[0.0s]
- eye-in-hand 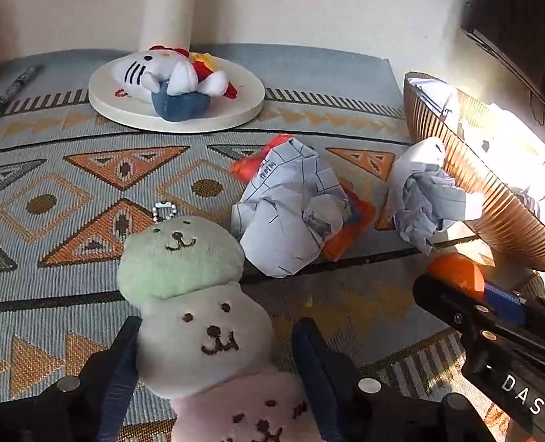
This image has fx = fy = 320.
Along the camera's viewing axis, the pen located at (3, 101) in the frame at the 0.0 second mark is 8 inches out.
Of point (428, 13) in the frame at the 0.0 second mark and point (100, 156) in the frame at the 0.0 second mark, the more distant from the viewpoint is point (428, 13) in the frame at the 0.0 second mark.
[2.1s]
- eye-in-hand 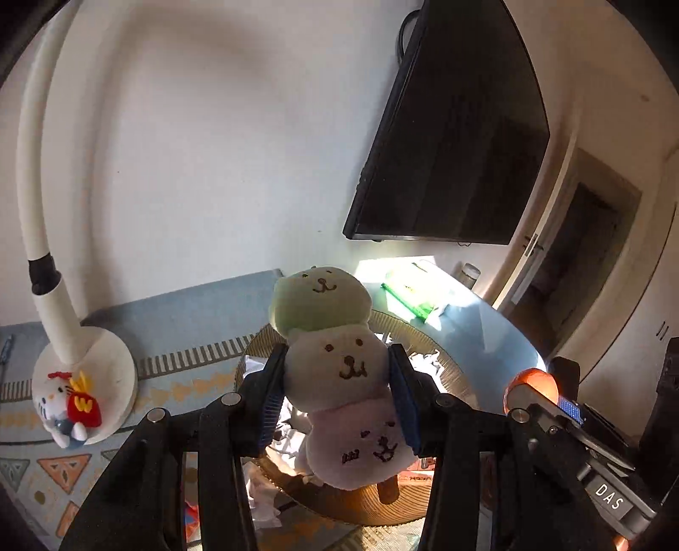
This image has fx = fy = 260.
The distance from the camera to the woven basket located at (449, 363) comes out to 12 inches.
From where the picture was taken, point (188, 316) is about 12 inches away.
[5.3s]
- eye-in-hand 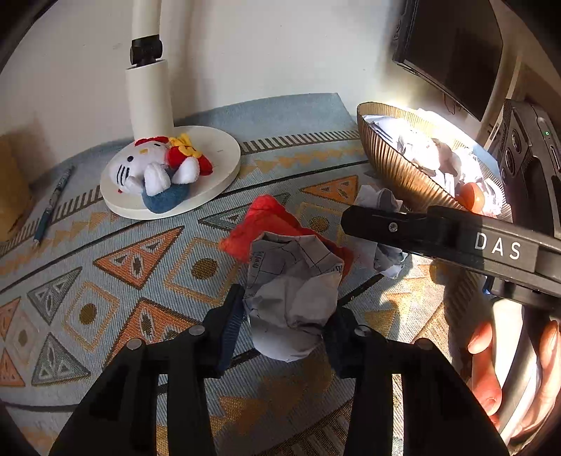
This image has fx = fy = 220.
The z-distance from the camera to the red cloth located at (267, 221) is 6 inches.
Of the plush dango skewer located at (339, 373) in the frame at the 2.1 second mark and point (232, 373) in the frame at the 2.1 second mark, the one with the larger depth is point (232, 373) in the frame at the 2.1 second mark.
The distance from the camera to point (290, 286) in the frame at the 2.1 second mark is 5 inches.
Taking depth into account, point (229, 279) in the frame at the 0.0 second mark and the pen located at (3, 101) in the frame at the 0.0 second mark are 11 inches apart.
